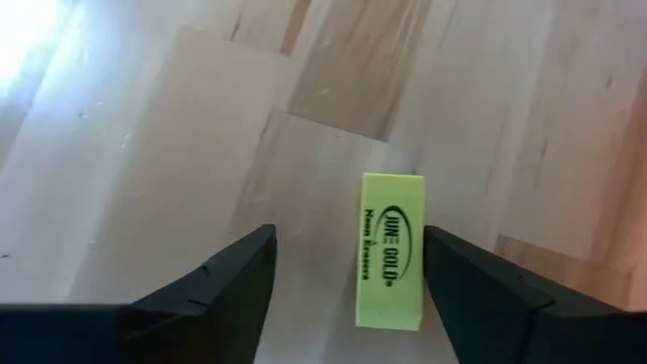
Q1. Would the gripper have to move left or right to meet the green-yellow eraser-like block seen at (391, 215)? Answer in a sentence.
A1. I'm going with right.

